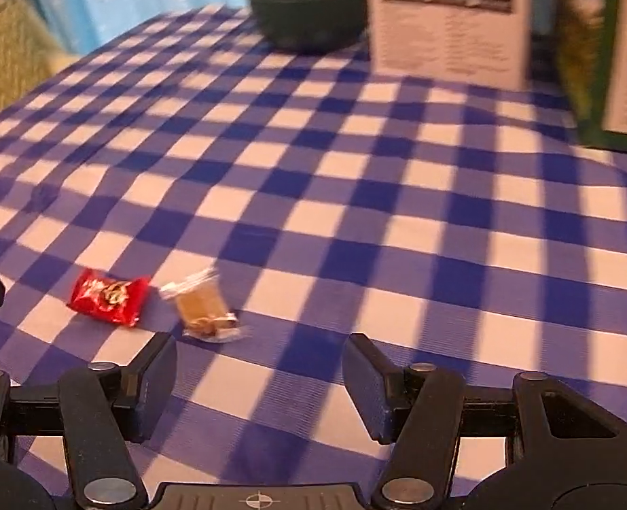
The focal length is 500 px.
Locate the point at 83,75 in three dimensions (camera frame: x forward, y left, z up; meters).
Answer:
(0.490, 0.248, 0.194)

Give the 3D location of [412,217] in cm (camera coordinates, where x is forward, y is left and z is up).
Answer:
(27.9, -5.5, 2.0)

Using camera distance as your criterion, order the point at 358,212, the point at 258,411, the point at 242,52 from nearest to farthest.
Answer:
the point at 258,411, the point at 358,212, the point at 242,52

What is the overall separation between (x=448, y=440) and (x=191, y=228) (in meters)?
0.238

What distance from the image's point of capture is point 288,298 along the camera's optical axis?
0.806 feet

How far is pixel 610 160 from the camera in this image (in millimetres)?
305

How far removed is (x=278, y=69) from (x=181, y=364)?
317 millimetres

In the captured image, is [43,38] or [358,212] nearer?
[358,212]

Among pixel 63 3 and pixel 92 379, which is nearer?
pixel 92 379

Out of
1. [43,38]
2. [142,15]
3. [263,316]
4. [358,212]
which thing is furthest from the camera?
[43,38]

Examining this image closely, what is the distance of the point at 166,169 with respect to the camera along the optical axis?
33.1 cm

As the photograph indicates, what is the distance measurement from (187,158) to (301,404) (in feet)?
0.667

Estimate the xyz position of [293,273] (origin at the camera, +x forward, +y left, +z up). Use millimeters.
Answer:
(257, 10, -9)

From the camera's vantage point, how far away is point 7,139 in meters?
0.396

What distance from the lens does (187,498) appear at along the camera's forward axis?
0.187 feet

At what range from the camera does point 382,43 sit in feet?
1.336

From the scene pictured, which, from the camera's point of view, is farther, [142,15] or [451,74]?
[142,15]

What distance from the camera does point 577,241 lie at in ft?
0.834

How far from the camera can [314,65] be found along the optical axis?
445 mm

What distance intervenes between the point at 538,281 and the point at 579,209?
67mm

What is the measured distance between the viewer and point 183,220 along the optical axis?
29.4 centimetres

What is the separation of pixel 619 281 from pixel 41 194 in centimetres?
37.0
